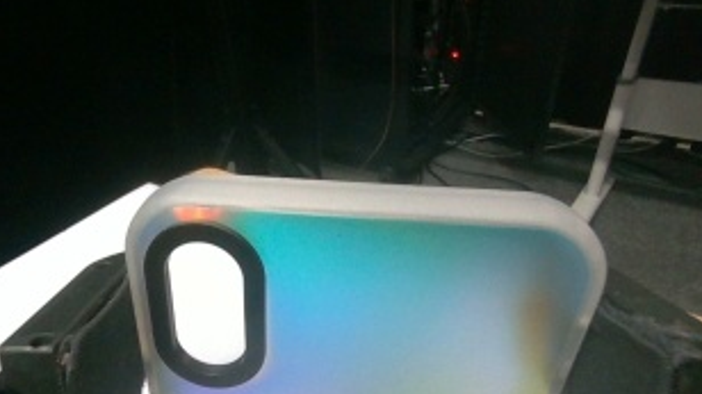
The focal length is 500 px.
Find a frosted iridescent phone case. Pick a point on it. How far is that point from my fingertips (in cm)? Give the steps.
Where the fingertips would meet: pixel (329, 280), depth ≈ 11.2 cm
Frosted iridescent phone case: pixel (368, 356), depth ≈ 7.6 cm
Forward = object depth - fingertip depth = 7.6 - 11.2 = -3.6 cm
Right of the fingertips ≈ 0.3 cm
Down from the fingertips ≈ 1.0 cm
Distance = sqrt(forward^2 + right^2 + down^2) = sqrt((-3.6)^2 + 0.3^2 + 1.0^2) = 3.7 cm
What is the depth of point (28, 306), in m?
0.464
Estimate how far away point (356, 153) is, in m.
1.711
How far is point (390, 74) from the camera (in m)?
1.462
